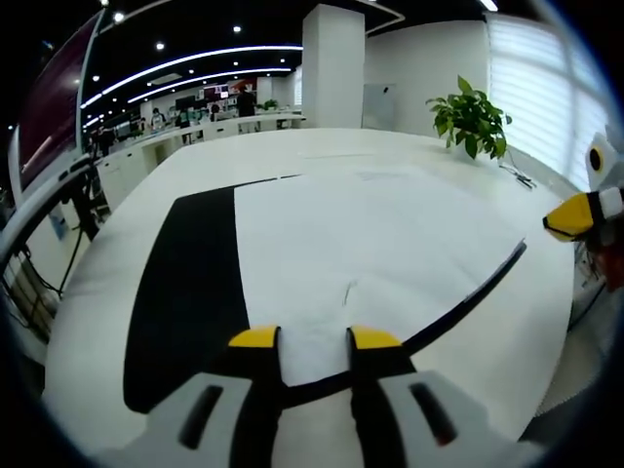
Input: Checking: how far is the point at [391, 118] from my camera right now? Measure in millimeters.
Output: 2722 millimeters
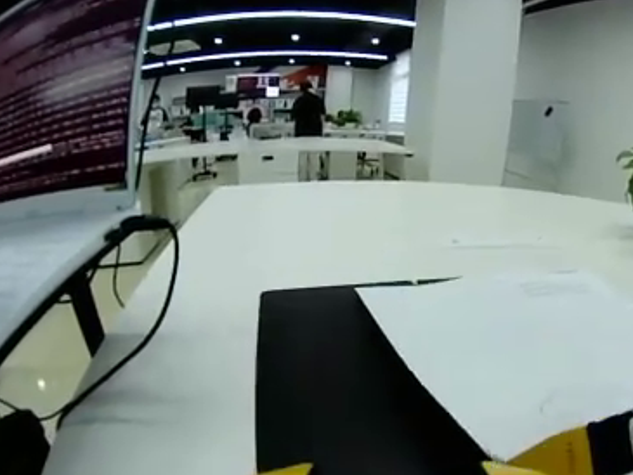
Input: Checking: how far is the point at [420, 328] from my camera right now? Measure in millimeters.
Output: 330 millimeters
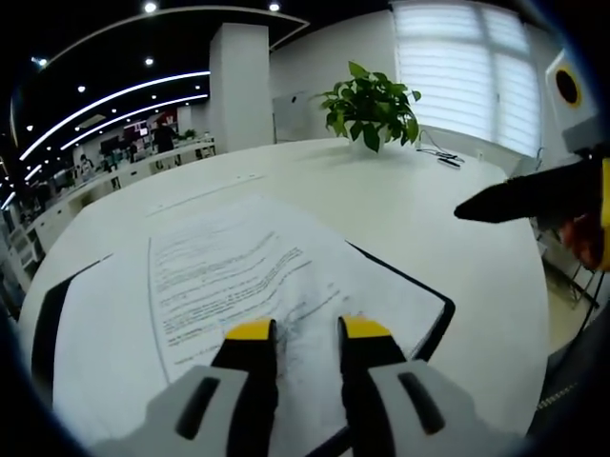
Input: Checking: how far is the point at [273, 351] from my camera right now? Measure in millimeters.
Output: 82 millimeters
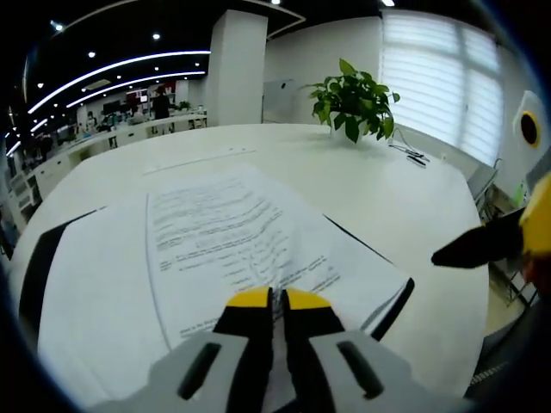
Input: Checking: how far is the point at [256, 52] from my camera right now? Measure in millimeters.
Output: 2051 millimeters
